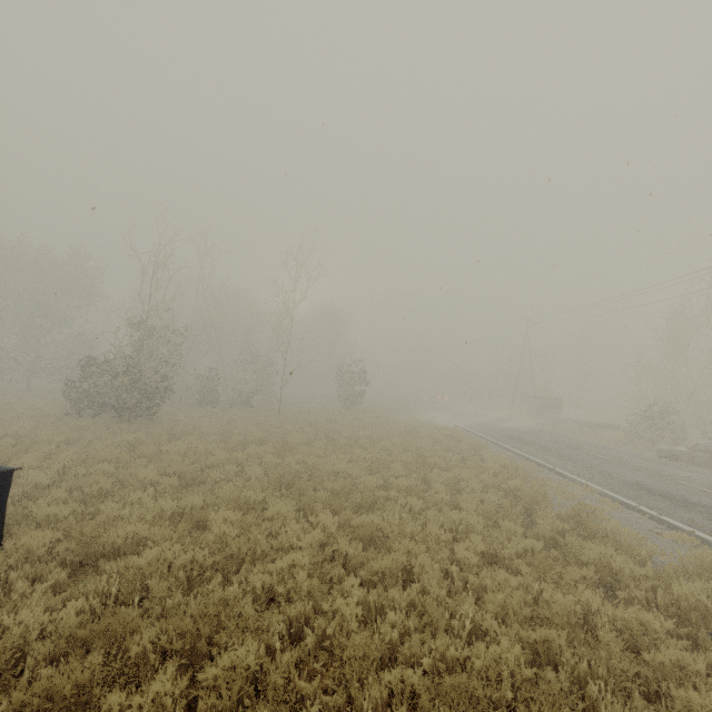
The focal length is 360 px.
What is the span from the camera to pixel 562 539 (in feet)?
24.5

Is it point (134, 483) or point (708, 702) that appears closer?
point (708, 702)

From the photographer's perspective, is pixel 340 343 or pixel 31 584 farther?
pixel 340 343

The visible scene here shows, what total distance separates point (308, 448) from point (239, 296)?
107ft

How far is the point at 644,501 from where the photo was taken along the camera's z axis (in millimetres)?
10516

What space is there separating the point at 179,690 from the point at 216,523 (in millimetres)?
3802

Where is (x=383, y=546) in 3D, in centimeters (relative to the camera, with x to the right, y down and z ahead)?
(55, 388, 725)

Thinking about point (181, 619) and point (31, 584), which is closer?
point (181, 619)

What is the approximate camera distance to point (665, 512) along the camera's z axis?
31.7 feet

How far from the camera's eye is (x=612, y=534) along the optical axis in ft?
24.6

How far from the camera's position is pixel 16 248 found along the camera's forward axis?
102ft

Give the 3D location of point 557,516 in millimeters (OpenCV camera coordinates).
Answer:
(5038, 4011, 8883)

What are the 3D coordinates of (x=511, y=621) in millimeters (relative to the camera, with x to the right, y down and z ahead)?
(2122, 3628, 4867)

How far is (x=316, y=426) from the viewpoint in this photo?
20203mm

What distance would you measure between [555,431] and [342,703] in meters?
28.0

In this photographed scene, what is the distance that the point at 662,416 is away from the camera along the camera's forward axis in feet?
70.8

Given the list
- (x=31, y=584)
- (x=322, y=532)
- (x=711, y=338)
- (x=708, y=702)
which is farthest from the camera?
(x=711, y=338)

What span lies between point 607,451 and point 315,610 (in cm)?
1936

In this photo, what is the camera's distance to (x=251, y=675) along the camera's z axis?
381cm

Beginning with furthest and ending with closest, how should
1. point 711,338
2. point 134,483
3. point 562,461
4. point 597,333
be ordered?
point 597,333 > point 711,338 > point 562,461 > point 134,483

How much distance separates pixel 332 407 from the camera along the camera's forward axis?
32.4 metres
